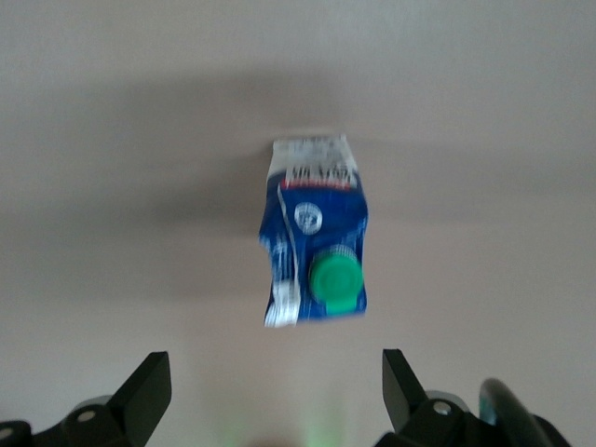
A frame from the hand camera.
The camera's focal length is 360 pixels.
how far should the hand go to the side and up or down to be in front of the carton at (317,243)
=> right 2.1 cm, then up 4.4 cm
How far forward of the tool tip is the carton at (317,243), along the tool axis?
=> 4.9 cm
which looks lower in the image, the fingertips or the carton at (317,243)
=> the fingertips
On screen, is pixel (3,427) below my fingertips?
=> yes
